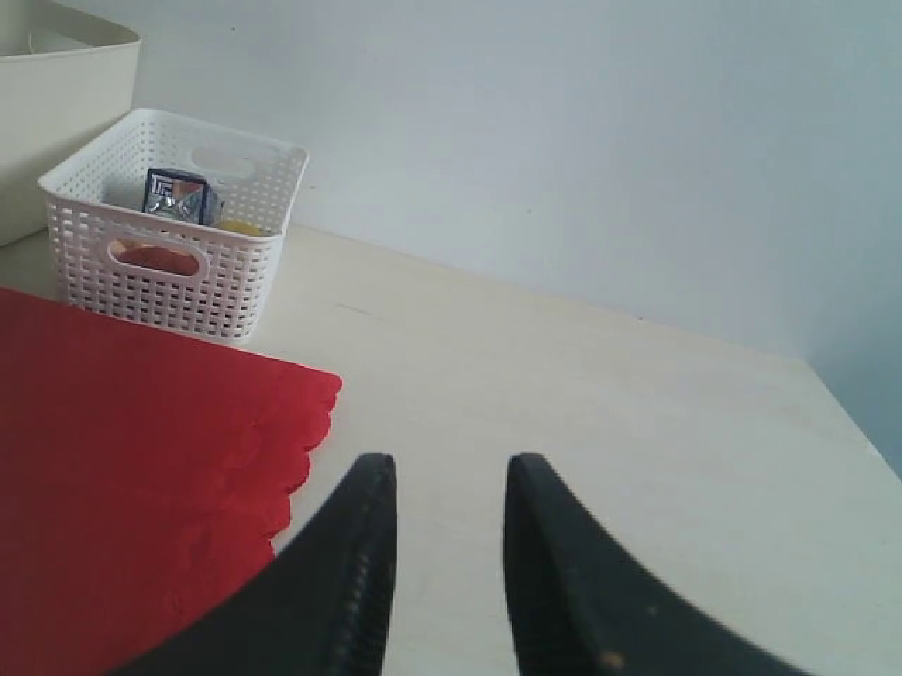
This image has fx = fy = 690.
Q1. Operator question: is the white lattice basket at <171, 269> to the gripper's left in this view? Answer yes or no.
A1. Yes.

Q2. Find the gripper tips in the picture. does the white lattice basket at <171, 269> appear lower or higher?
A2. Higher.

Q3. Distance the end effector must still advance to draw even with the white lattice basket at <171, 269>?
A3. 33.3 cm.

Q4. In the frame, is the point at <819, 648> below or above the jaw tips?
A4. Below.

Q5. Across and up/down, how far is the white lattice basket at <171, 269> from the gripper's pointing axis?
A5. Left: 17.6 cm; down: 5.9 cm.

